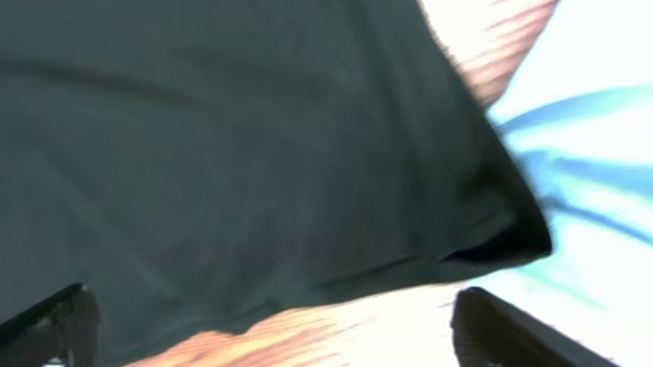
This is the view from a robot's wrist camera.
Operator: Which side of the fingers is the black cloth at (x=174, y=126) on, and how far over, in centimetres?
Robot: Roughly 6 centimetres left.
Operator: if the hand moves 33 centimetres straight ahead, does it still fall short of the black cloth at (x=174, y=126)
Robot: nope
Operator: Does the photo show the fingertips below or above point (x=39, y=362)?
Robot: In the photo, the fingertips are above point (x=39, y=362).
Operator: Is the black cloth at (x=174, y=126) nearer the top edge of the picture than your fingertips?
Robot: Yep.
